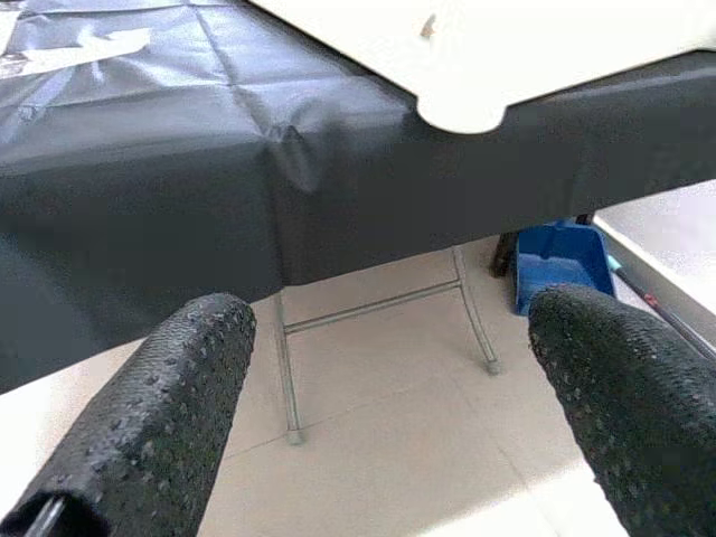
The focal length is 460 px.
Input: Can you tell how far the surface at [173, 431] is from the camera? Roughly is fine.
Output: The surface at [173, 431] sits 6 centimeters from the camera.
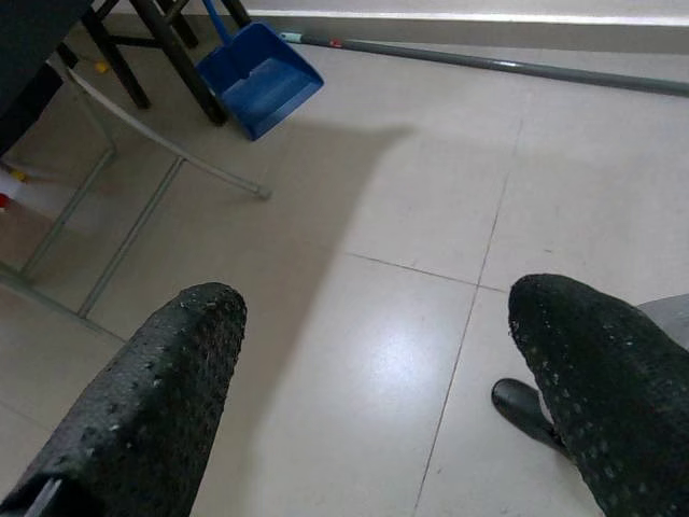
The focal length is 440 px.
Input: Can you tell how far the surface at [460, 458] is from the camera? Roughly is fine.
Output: The surface at [460, 458] sits 73 centimeters from the camera.
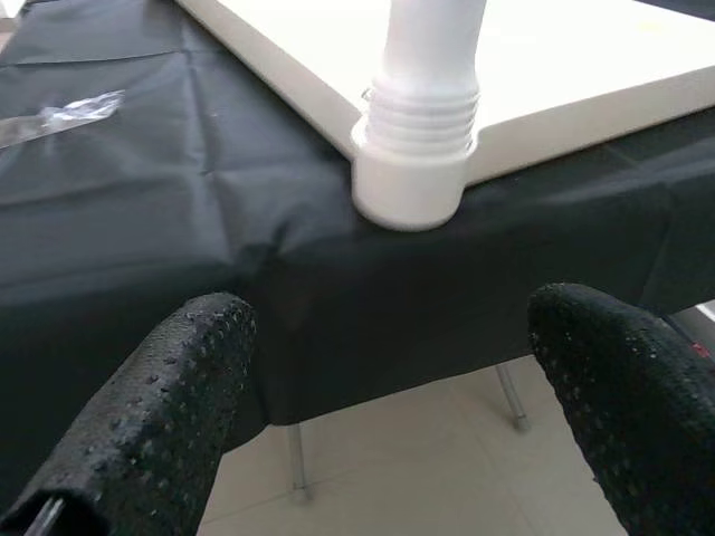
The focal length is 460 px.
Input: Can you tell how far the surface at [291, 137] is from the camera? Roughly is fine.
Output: The surface at [291, 137] sits 24 centimeters from the camera.
